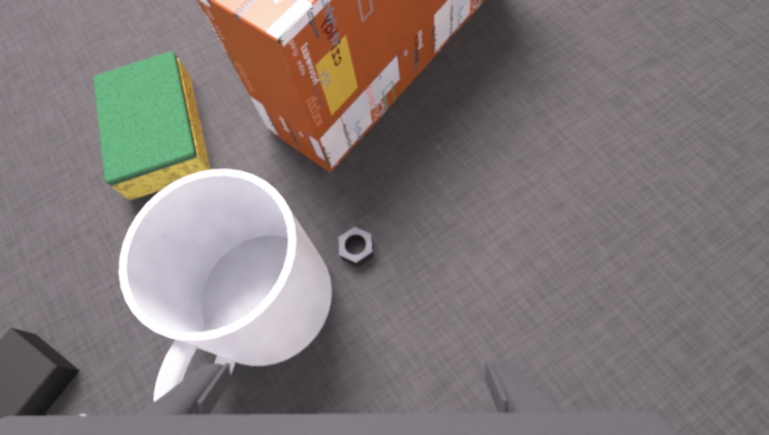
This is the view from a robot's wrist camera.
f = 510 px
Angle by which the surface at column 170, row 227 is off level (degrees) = 90
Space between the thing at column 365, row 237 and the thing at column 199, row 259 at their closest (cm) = 1
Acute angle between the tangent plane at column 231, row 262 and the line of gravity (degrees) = 90
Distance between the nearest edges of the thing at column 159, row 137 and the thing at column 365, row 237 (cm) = 10
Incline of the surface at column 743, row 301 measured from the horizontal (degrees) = 0
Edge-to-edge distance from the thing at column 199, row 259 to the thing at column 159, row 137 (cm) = 5
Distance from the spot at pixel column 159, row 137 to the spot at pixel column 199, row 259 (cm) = 9
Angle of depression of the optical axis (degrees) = 66
